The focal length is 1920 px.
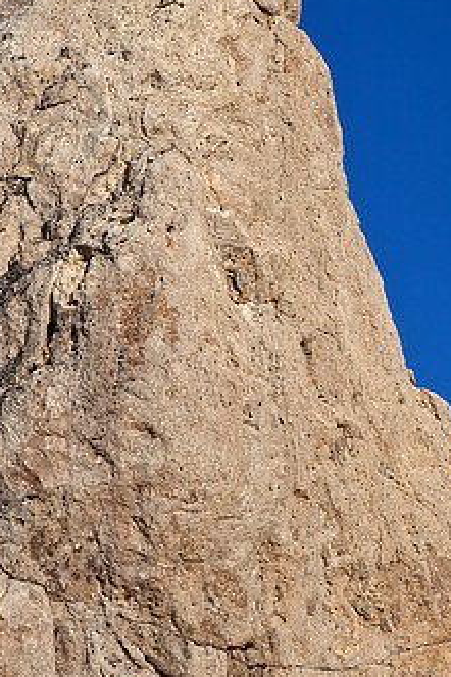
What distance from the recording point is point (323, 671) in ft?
40.8

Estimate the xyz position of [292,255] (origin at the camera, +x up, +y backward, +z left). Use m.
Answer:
(0.58, -13.37, -0.47)

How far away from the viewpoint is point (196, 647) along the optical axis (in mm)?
11852

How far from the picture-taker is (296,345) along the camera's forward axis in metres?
13.1

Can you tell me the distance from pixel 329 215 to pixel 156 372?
280 centimetres

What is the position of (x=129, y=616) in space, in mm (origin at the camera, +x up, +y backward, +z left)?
(-1694, -11760, 586)

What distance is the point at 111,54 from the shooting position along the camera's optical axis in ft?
43.2

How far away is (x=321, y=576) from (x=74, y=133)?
335cm

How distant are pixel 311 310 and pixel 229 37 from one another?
2.08m

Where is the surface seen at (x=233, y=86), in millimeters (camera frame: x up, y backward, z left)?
(1788, -13566, -59)

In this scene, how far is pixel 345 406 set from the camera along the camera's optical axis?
13.3 meters

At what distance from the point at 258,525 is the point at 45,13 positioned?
3.96 meters

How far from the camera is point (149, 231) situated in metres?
12.2

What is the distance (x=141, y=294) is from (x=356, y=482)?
2232 millimetres

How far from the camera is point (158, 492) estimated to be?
11755 mm

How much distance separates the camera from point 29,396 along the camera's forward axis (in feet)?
38.9

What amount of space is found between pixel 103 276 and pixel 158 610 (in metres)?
2.09

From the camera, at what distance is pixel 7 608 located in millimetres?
11517
